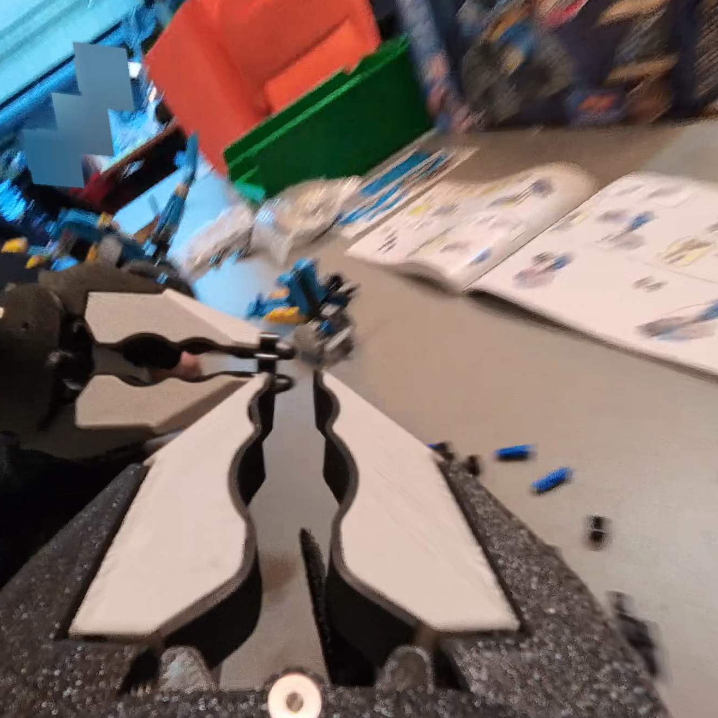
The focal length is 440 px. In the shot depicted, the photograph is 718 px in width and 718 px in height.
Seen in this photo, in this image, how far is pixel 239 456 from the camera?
91 mm

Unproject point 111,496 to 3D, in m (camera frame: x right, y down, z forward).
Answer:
(-0.048, 0.027, 0.077)

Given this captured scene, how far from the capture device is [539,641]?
0.198 ft

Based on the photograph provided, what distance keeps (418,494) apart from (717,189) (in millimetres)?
325

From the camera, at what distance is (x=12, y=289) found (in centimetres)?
20.0

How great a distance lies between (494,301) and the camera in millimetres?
327

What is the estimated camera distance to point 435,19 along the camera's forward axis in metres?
0.547

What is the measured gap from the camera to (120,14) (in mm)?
5212

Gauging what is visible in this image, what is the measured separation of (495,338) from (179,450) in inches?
9.43

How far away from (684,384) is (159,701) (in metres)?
0.246

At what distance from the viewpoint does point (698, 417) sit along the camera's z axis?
0.675ft

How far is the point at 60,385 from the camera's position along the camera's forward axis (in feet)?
0.623

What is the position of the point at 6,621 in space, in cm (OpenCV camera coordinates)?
(-5.1, 3.8, 5.3)

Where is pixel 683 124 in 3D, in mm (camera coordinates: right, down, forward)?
(245, -173, 410)

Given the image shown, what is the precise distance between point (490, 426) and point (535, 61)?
0.399 m

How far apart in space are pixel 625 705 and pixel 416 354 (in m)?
0.262

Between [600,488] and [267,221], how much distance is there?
1.611 feet

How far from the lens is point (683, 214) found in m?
0.306
